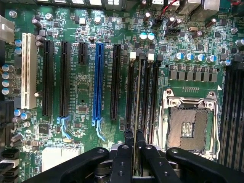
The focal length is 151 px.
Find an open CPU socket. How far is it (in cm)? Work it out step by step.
Pixel: (188, 129)
Edge pixels: (159, 122), (217, 125)
Apparent span = √((217 - 159)² + (125 - 122)²) = 58 px
Actual span ≈ 7.5 cm
Depth = focal length × actual span / apparent span = 151 × 7.5 / 58 = 19.5 cm
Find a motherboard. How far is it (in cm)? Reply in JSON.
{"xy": [84, 87], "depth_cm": 18.6}
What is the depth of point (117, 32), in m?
0.183
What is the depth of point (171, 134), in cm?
19.1
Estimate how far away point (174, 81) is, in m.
0.188
